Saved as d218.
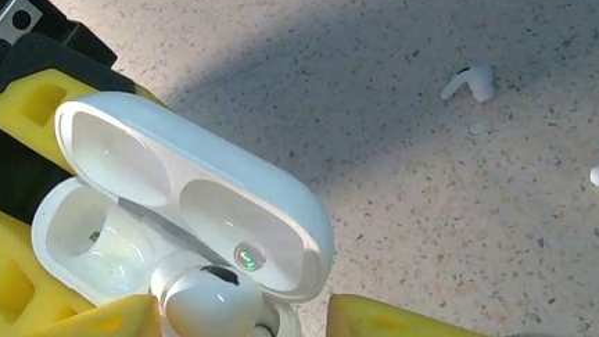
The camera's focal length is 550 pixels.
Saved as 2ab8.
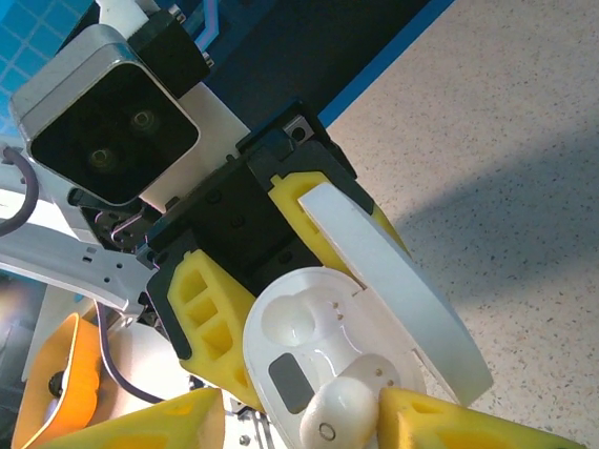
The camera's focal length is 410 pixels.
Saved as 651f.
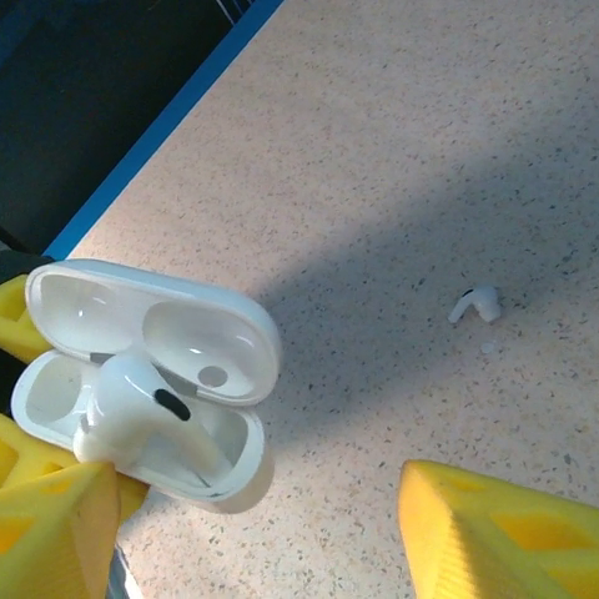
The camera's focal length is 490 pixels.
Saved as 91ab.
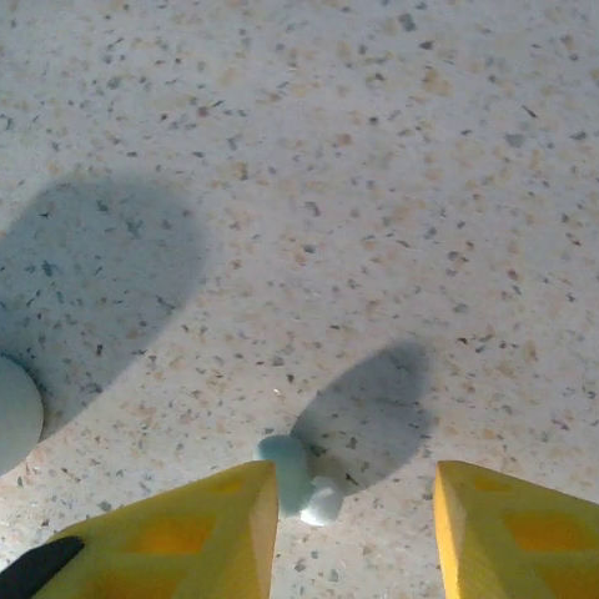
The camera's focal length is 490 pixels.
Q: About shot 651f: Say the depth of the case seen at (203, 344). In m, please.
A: 0.10 metres
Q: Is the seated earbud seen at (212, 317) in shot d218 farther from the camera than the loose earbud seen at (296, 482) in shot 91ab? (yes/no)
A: no
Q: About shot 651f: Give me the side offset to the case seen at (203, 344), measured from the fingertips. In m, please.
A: 0.01 metres to the left
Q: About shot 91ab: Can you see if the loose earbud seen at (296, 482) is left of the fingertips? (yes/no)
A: yes
